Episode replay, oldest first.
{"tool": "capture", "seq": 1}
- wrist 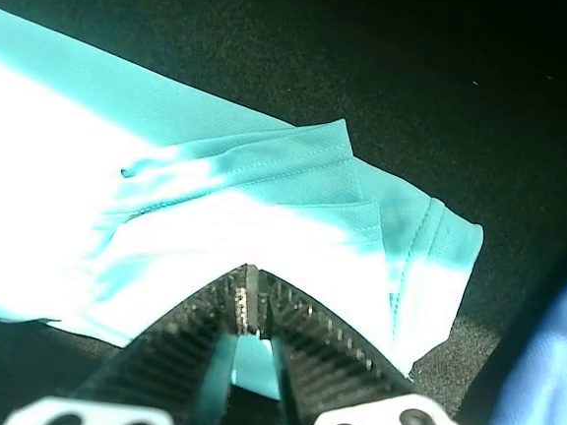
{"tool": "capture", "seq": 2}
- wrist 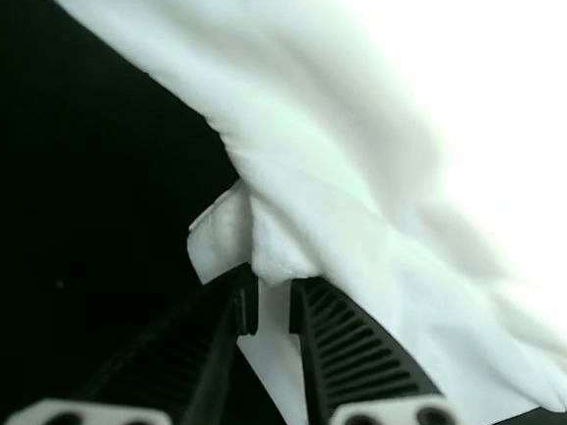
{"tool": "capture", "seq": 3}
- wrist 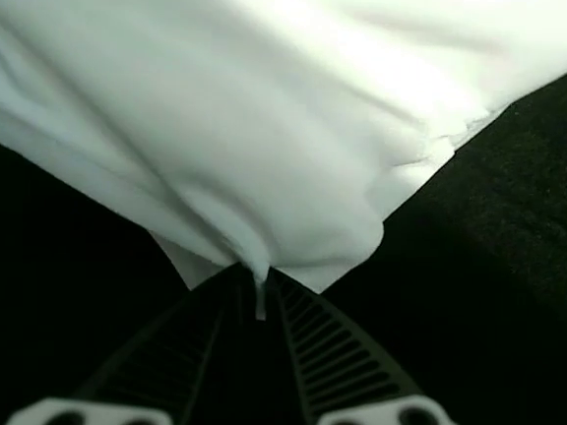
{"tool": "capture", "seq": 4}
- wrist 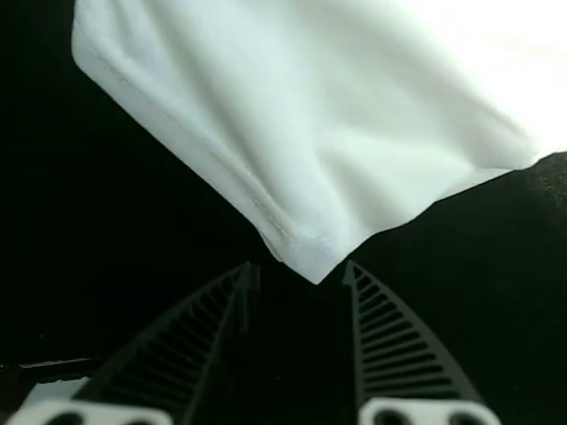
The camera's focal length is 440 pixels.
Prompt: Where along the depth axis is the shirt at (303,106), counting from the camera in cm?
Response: 13.5 cm

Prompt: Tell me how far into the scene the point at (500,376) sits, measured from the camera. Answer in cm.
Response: 19.6 cm

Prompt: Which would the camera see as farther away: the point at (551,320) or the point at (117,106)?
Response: the point at (551,320)

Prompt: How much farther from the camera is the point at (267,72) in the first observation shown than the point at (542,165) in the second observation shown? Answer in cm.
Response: 7.2 cm

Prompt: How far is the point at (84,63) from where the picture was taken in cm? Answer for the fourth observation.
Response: 13.3 cm

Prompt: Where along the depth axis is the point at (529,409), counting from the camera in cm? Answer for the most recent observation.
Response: 20.5 cm

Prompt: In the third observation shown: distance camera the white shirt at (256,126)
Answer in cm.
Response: 13.5 cm

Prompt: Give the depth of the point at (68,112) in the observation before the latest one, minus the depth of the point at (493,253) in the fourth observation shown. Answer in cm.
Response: -2.5 cm

